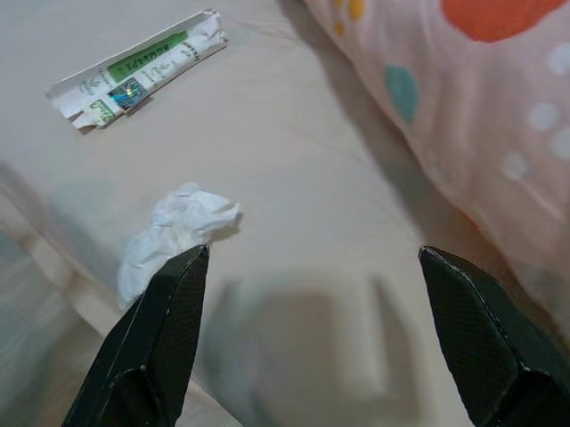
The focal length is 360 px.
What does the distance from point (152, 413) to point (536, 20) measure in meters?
0.152

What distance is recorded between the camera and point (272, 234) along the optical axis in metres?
0.209

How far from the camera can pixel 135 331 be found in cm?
7.2

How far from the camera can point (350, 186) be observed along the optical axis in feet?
0.744

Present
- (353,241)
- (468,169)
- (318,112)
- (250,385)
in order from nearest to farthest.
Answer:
(468,169) < (250,385) < (353,241) < (318,112)

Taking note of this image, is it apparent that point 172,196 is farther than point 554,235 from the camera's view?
Yes

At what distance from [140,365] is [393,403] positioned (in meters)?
0.133

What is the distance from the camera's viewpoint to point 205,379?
187mm

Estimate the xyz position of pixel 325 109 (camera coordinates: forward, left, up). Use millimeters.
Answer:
(265, -30, 74)

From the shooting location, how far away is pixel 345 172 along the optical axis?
233 millimetres

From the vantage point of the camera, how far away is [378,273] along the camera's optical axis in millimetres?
195

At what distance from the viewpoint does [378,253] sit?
0.661 feet

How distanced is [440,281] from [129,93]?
26.7cm

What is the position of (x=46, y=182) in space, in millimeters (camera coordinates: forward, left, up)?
(254, 165, 20)

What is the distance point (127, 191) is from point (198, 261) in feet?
0.525

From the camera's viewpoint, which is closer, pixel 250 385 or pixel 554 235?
pixel 554 235

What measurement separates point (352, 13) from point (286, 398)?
0.206 meters

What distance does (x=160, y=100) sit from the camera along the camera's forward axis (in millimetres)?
286

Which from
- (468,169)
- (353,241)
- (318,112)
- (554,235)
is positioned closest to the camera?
(554,235)

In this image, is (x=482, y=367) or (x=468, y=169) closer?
(x=482, y=367)

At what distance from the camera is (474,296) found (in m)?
0.080

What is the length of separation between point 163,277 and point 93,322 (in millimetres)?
363

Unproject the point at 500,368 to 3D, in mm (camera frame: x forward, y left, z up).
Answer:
(70, -41, -30)
